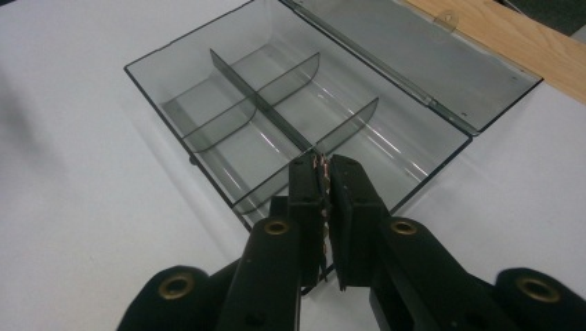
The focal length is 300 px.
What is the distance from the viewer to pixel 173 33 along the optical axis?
0.28 m

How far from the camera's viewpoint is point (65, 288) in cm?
17.4

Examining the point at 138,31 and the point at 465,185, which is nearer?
the point at 465,185

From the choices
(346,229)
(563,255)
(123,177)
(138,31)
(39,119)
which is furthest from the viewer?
(138,31)

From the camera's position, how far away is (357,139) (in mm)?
213

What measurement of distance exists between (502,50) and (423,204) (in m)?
0.19

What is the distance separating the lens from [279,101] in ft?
0.75

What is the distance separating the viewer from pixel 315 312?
0.535 feet

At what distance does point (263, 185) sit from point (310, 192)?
9.4cm

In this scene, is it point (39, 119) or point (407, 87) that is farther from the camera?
point (39, 119)

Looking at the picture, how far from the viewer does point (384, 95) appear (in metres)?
0.23

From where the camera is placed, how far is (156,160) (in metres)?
0.21

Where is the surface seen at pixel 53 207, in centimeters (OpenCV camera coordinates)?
(-16.0, 2.8, 19.9)

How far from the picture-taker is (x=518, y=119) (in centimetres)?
21.9

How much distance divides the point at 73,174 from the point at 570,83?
396 millimetres

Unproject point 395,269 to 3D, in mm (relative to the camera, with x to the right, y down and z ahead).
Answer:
(21, 21, 61)

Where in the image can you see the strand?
(326, 186)

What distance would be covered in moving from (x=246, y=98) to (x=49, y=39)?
8.95 inches
